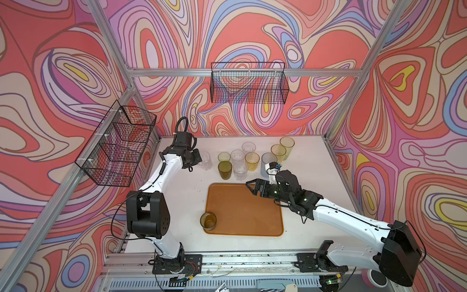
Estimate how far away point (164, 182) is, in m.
0.515
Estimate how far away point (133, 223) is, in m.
0.469
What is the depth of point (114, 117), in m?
0.775
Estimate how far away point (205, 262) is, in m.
0.760
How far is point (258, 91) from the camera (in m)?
1.029
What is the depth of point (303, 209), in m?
0.572
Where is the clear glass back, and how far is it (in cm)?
(247, 147), 112.5 cm
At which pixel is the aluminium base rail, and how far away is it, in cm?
(132, 264), 76.7 cm
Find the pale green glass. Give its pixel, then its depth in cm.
(222, 156), 103.8 cm
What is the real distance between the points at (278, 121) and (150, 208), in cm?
95.0
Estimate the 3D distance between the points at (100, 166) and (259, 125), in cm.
89.8
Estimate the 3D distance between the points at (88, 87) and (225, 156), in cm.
67.5
